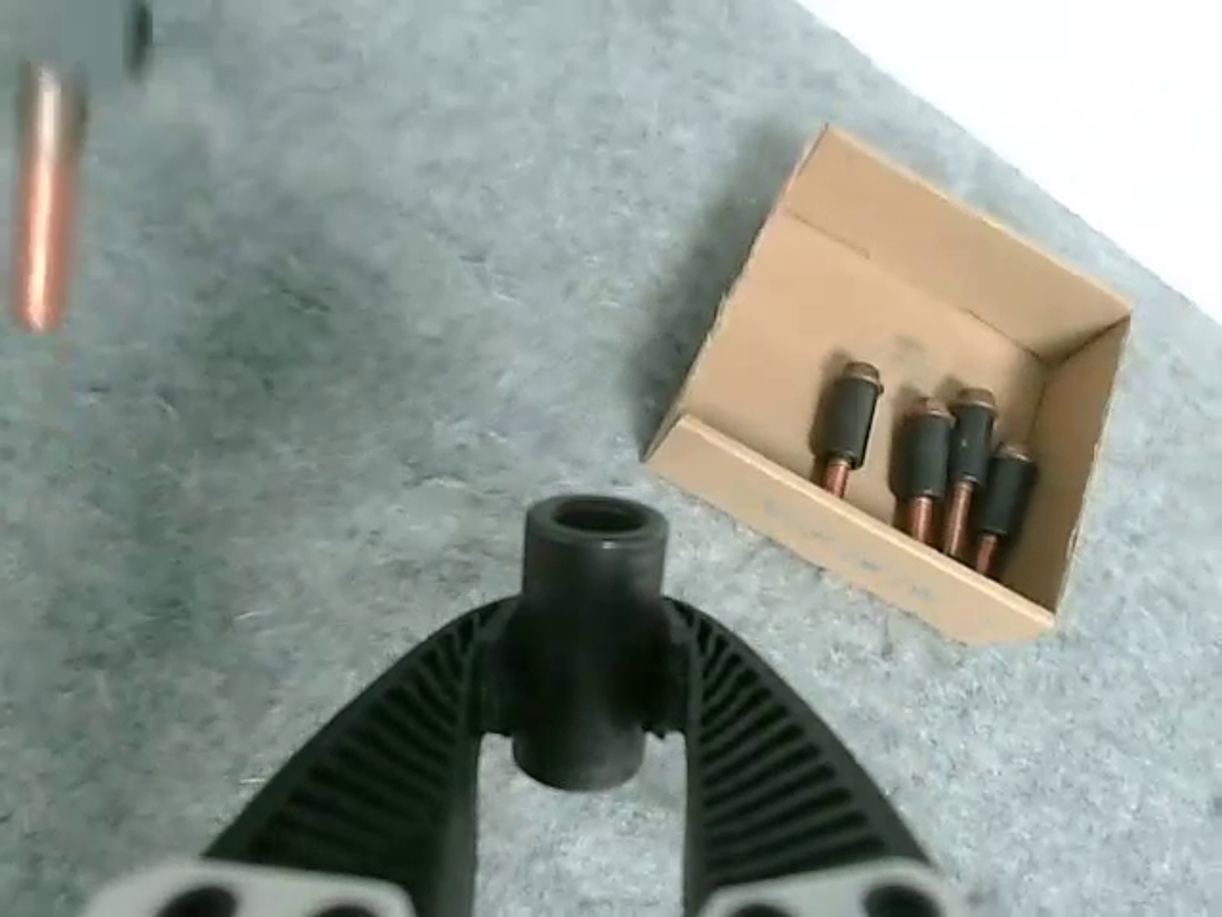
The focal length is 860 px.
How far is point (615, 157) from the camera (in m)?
0.385
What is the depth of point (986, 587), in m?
0.297
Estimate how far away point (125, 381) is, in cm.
30.0
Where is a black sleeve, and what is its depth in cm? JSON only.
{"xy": [589, 629], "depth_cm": 10.9}
